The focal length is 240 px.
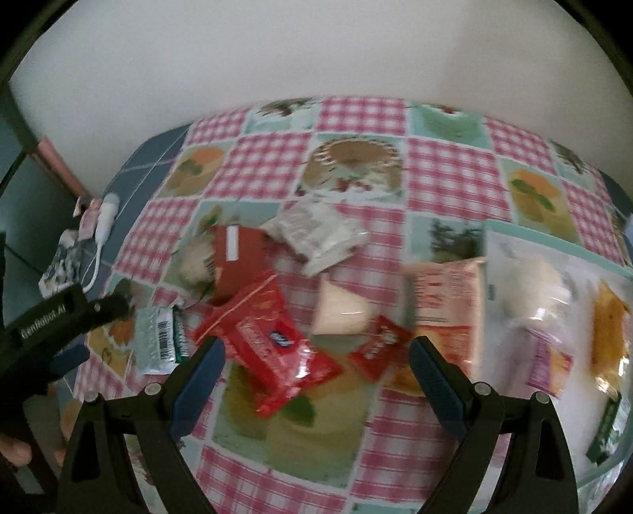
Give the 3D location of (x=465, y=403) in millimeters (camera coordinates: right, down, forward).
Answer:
(49, 43, 60)

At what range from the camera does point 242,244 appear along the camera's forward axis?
19.4cm

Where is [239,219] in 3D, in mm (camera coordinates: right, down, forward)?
(-83, -57, 253)

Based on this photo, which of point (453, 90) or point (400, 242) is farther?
point (453, 90)

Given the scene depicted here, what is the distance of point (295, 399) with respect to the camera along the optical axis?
0.16 m

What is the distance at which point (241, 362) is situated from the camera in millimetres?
137

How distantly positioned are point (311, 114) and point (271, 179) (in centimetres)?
12.9

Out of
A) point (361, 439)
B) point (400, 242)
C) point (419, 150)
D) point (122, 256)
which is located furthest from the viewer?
point (122, 256)

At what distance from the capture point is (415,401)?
145mm

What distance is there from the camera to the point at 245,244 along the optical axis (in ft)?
0.64

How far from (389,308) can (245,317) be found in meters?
0.11

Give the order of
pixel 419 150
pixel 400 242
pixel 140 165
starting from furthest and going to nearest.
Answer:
pixel 140 165
pixel 419 150
pixel 400 242

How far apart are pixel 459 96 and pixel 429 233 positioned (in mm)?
282

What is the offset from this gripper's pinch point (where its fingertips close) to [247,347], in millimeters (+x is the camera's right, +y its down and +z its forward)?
(-42, 9, 9)

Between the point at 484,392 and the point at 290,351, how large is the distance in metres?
0.11

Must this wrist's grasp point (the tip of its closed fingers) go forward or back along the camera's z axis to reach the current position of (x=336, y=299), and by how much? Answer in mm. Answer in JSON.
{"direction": "forward", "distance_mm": 27}

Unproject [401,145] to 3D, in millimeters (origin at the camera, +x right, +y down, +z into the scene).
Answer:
(105, -154, 256)

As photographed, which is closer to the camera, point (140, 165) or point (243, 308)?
point (243, 308)

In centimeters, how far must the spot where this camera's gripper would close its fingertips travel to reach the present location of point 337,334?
5.3

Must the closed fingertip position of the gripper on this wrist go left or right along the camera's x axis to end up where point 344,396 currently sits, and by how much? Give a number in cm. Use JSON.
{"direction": "right", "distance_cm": 2.0}

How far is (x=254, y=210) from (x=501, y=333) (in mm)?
257

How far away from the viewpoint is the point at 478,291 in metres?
0.13

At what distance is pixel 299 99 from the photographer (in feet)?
1.06

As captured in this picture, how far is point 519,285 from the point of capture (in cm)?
13.1

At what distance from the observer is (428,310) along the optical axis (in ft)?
0.45

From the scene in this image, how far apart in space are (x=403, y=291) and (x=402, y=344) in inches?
1.83

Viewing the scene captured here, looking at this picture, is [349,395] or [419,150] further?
[419,150]
